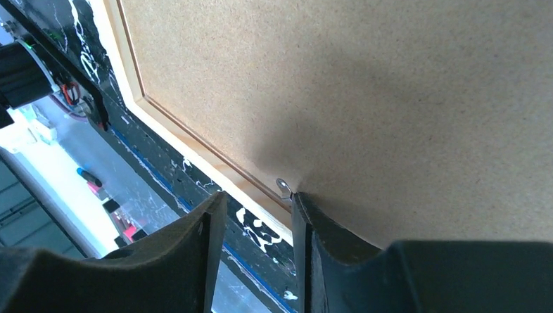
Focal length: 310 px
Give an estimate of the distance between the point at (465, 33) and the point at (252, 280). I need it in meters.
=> 0.309m.
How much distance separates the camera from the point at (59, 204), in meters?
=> 1.866m.
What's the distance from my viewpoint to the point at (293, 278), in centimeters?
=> 25.0cm.
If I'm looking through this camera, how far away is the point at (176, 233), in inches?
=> 3.5in.
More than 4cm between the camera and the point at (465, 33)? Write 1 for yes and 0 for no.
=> 1
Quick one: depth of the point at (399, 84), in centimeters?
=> 8.5cm.
